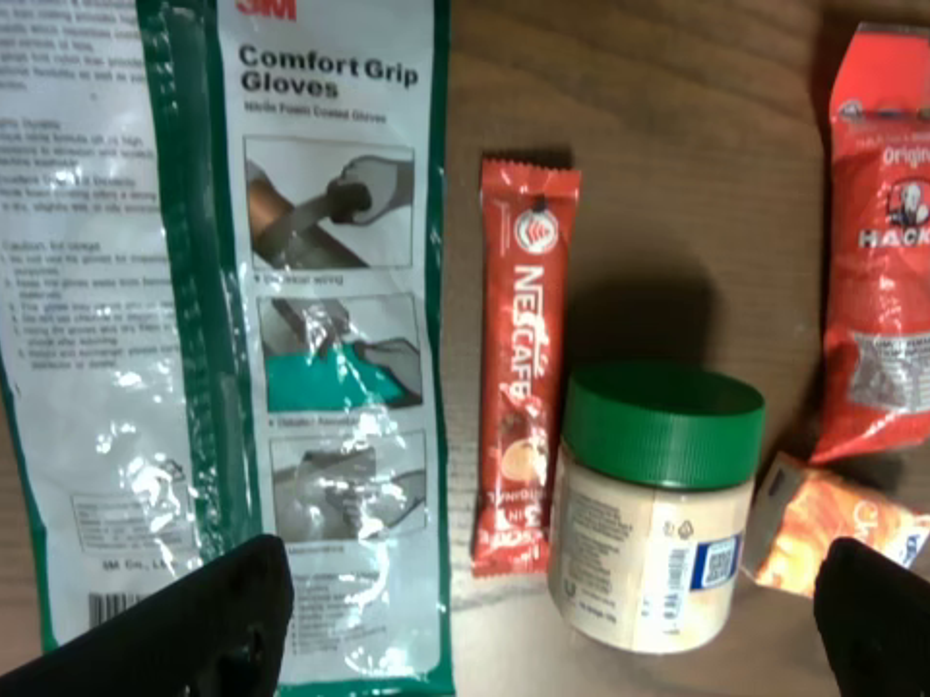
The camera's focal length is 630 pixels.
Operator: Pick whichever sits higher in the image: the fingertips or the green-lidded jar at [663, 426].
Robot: the green-lidded jar at [663, 426]
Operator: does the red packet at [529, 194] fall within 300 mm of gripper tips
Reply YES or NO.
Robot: YES
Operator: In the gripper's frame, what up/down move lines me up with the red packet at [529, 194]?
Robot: up 26 mm
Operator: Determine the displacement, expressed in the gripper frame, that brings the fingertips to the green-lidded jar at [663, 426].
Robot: right 34 mm; down 29 mm; forward 83 mm
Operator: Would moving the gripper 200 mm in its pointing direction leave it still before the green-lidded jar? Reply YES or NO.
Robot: NO
